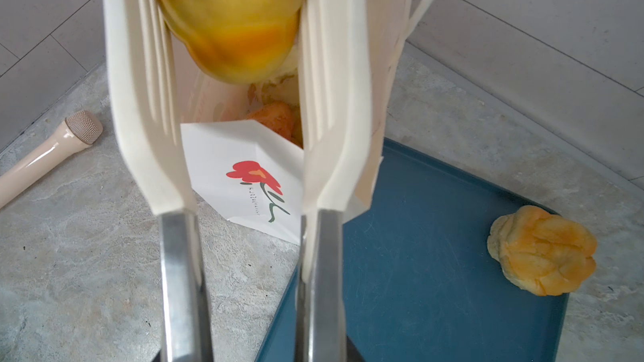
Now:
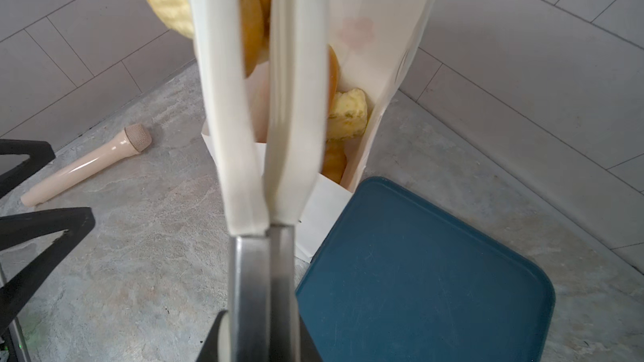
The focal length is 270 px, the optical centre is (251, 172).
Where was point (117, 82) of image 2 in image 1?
[52, 62]
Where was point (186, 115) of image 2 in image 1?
hidden
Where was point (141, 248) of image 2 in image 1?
[108, 257]
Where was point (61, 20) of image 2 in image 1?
out of view
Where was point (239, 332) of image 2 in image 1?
moved
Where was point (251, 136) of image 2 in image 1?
moved
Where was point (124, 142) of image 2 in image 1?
[67, 135]
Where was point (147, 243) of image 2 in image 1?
[114, 250]
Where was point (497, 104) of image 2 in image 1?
[505, 29]
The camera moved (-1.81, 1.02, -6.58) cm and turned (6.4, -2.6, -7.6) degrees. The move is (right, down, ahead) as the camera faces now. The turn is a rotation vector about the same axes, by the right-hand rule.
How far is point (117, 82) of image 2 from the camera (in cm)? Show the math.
Same point in image 1: (52, 62)
Lens distortion: small
With the camera's turn undone = (52, 62) rotated by (-6.4, 2.6, 7.6) degrees = (91, 76)
Disparity in x = 91 - 117 = -26 px
Pixels from centre = 91 - 251 = -160 px
Depth = (focal length * move right - pixels from centre * move ahead) / disparity = (270 * (-1.81) - (-160) * (-6.58)) / (-26) = (-488.7 - 1052.8) / (-26) = -1541.5 / (-26) = 59.3 cm
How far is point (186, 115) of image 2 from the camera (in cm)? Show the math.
Same point in image 1: hidden, so can't triangulate
Estimated depth ≈ 52.8 cm
